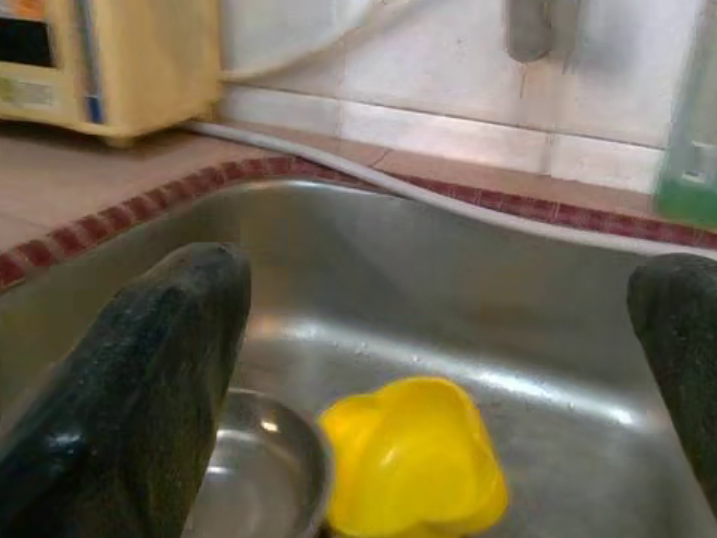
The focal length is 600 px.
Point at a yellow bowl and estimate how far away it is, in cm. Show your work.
Pixel: (413, 464)
Edge pixels: (328, 498), (491, 443)
Size in pixels = √((491 − 328)² + (498 − 443)²) = 172 px
Actual size ≈ 9.9 cm
Depth = focal length × actual size ÷ size in pixels = 600 × 9.9 ÷ 172 = 34.5 cm
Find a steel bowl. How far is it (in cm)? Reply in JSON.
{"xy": [259, 480], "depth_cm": 38.7}
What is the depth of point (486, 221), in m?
0.440
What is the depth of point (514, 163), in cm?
51.8
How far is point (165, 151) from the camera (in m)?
0.489
